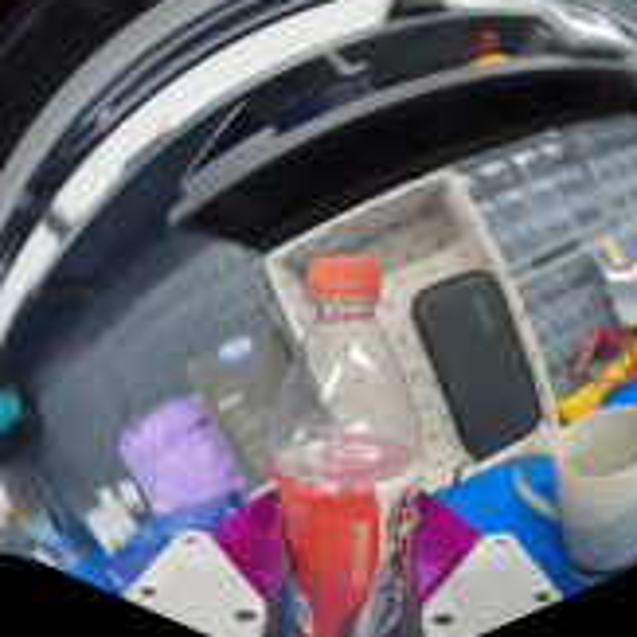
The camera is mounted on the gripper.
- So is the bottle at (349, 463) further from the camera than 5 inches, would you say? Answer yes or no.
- no
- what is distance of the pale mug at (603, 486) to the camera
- around 4.2 inches
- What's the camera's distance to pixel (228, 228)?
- around 19.4 inches
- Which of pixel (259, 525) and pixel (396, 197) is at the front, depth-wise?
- pixel (259, 525)
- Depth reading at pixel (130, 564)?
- around 10.5 inches
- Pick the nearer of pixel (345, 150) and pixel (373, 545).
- pixel (373, 545)
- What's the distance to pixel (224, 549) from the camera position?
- around 3.3 inches
